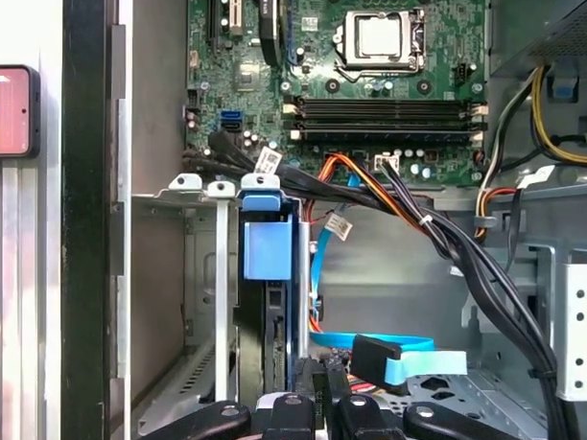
Work out how far the disk at <269, 309> is from the camera's viewpoint. Measure in cm.
17.8 centimeters

What's the camera depth reading for the surface at <530, 436>, in cm?
19.3 centimeters

Give the depth of the surface at <530, 299> relative to the camera. Measure in cm.
31.3 centimeters

how far away is the surface at <97, 23> from the camera in this shot
Measure in cm.
15.7 centimeters

